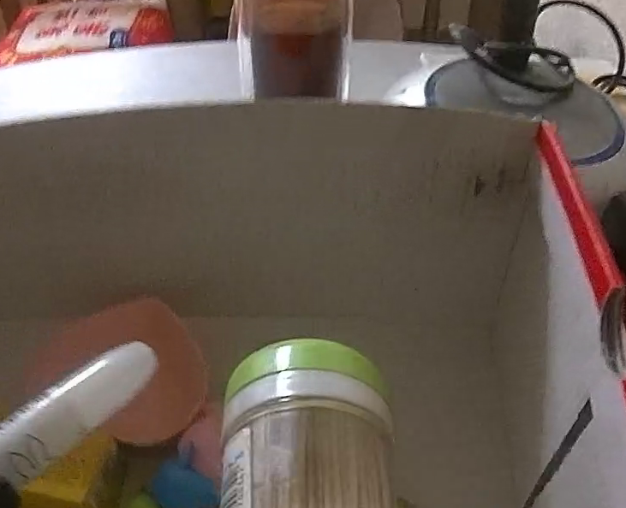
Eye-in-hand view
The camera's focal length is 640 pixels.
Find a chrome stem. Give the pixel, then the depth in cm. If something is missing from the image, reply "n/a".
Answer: n/a
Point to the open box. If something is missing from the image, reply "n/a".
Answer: 188,238
